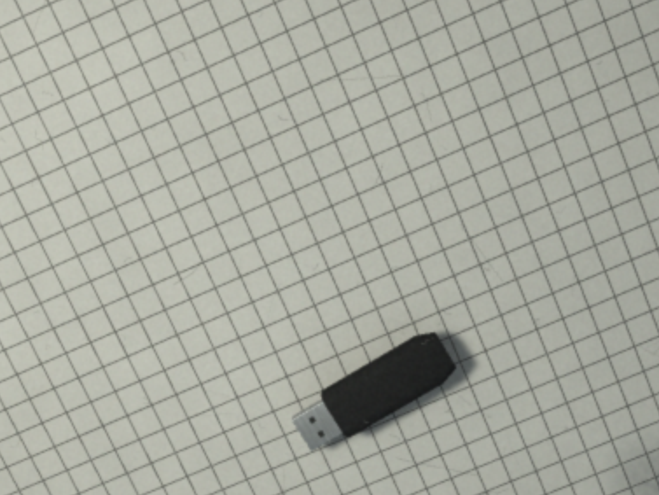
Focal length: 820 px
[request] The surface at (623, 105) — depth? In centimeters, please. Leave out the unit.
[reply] 24.7
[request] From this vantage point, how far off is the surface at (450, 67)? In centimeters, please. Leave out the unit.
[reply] 24.8
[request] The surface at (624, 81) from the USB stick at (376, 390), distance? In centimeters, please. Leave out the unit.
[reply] 11.9
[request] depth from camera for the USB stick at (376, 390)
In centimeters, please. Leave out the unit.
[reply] 24.9
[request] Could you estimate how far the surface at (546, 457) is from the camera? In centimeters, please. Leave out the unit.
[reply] 25.9
